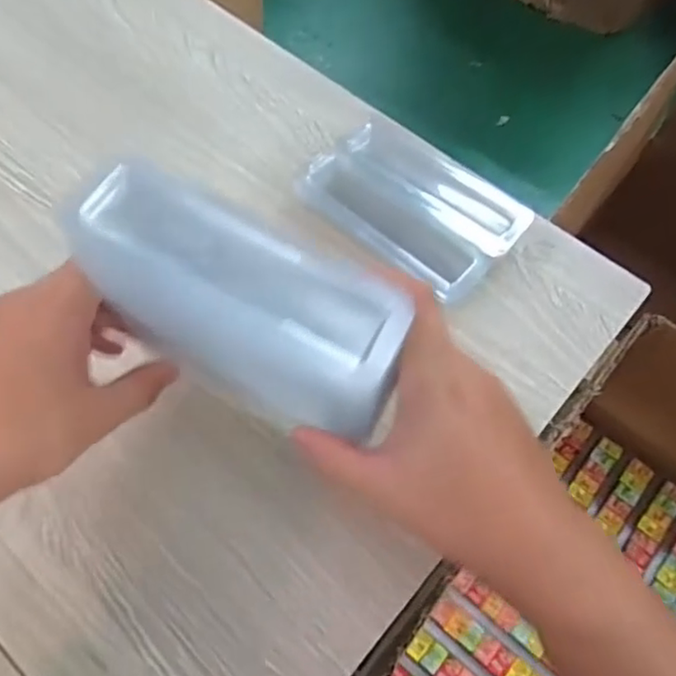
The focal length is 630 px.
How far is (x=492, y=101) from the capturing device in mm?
1491

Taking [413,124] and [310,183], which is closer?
[310,183]

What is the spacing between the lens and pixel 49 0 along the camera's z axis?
55.0 centimetres

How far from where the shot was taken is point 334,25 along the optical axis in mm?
1714

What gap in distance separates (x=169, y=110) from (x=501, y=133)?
3.912ft

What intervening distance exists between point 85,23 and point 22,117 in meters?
0.113

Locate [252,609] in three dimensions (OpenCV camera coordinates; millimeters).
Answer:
(-44, 139, 326)

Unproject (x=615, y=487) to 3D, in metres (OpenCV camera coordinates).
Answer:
(0.311, 0.168, 0.710)

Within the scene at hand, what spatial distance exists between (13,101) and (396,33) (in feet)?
4.628

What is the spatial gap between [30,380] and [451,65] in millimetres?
1513

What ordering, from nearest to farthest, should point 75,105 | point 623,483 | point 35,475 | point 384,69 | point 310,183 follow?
point 35,475, point 310,183, point 75,105, point 623,483, point 384,69

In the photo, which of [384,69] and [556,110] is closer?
[556,110]

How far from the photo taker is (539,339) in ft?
1.318

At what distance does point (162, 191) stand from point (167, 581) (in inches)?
9.59

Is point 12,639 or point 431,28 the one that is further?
point 431,28

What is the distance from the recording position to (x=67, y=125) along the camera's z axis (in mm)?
482

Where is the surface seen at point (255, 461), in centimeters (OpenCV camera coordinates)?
(-4.7, 6.9, 35.8)

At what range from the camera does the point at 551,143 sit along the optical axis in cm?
144.6

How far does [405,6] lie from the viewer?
1.776m

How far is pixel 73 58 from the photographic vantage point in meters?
0.519

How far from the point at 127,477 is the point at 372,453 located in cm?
15.2

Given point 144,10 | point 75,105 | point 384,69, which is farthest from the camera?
point 384,69

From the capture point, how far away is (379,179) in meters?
0.439
